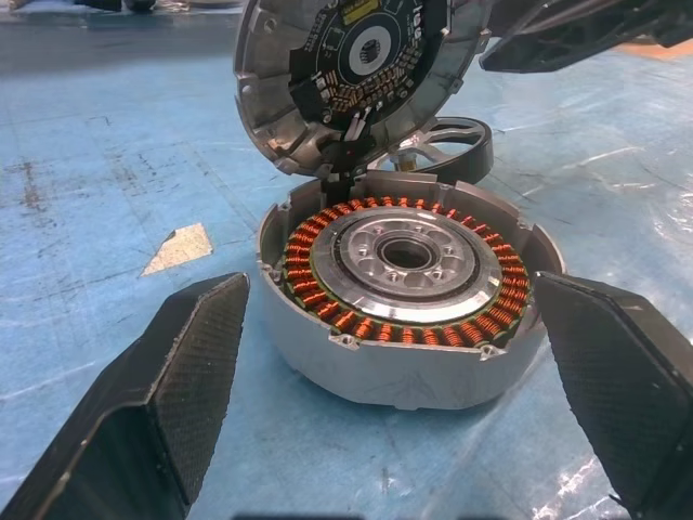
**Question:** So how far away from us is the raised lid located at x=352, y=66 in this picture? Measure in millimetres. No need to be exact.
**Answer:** 136 mm

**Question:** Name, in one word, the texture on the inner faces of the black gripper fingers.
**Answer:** Ridged

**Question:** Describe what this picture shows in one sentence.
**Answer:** Two black gripper fingers frame an opened round motor with a ring of copper coils and a raised cover holding a circuit board, all on a scuffed blue surface.

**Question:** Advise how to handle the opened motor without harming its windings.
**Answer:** Grip it by the outer metal shell and keep the jaws off the exposed copper coils.

